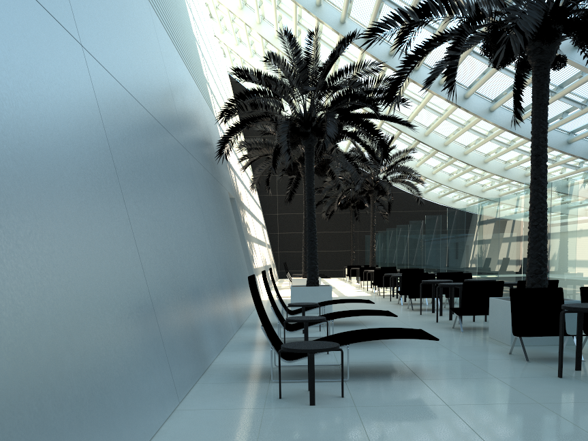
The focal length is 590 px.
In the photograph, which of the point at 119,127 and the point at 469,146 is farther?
the point at 469,146

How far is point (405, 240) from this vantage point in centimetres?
2558

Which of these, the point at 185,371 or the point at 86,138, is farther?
the point at 185,371

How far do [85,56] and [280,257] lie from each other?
112 ft

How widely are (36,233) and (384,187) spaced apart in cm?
2502

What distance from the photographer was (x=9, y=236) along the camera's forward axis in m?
3.02

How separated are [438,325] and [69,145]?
8.47m

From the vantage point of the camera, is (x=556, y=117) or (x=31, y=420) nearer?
(x=31, y=420)

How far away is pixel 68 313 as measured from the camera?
136 inches

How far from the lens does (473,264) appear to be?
16.2 m

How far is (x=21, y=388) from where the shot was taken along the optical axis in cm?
265

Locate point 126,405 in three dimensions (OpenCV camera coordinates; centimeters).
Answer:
(-116, 126, 393)

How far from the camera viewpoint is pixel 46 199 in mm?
3660

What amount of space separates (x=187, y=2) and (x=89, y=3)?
14492 mm

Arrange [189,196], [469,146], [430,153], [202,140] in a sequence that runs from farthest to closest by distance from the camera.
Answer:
1. [430,153]
2. [469,146]
3. [202,140]
4. [189,196]

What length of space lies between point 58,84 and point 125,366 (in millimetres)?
2099

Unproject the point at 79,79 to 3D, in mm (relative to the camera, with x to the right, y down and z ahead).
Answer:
(-1755, -1128, 5153)

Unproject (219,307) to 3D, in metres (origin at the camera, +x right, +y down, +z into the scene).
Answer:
(-1.20, 1.38, 9.41)

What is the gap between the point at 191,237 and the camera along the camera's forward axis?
8615 mm

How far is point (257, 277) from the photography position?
19.7 m

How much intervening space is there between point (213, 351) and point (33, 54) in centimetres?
465

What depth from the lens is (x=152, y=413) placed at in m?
4.44

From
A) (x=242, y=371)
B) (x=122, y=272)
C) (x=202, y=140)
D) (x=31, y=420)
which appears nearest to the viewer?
(x=31, y=420)
